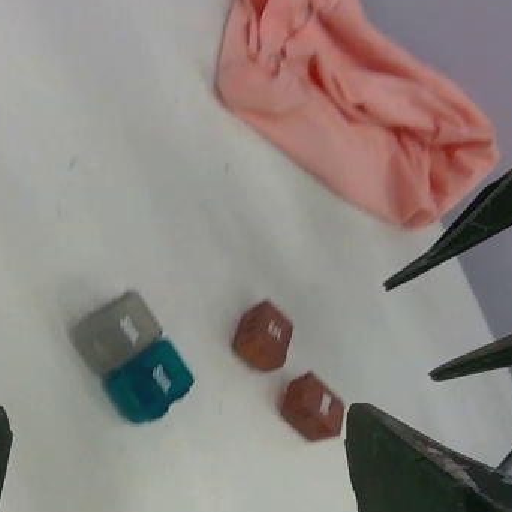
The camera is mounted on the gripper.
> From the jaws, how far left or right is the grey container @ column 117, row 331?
left by 2.8 cm
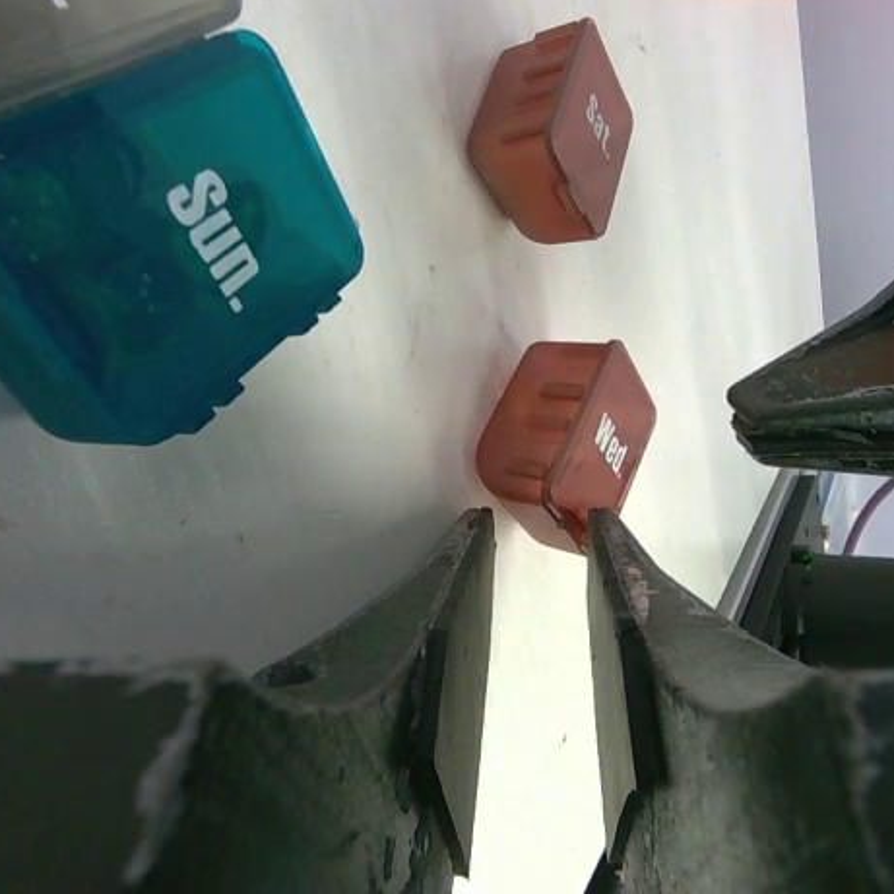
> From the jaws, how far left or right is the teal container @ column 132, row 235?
left by 3.4 cm
